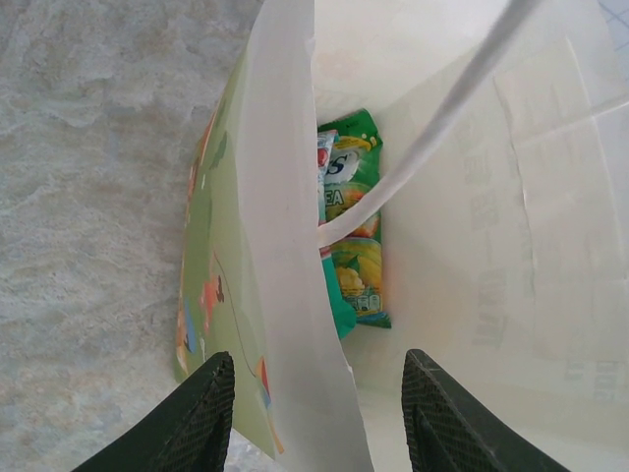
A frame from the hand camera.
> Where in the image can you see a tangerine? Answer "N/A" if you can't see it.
N/A
> distance from the green-yellow packet located at [358, 265] to point [225, 45]? No need to be exact. Tell me briefly. Answer "N/A" if you can't see it.
Just about 26 cm.
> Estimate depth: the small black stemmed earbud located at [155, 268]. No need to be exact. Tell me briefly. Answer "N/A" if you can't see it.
N/A
